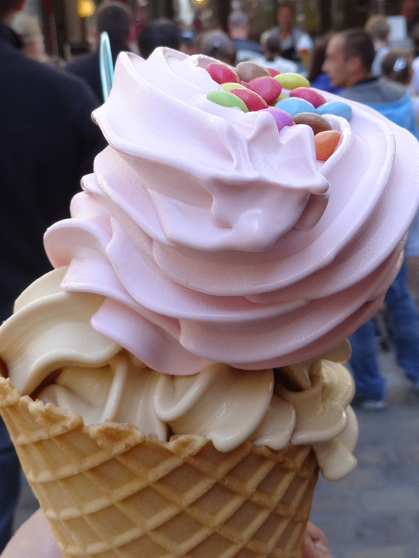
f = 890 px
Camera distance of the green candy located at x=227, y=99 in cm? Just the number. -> 25.5
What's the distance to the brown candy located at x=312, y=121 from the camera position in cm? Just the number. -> 26.7
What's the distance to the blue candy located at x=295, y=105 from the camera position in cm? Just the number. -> 27.5
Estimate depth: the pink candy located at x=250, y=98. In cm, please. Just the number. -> 26.4
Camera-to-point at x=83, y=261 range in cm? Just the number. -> 27.2
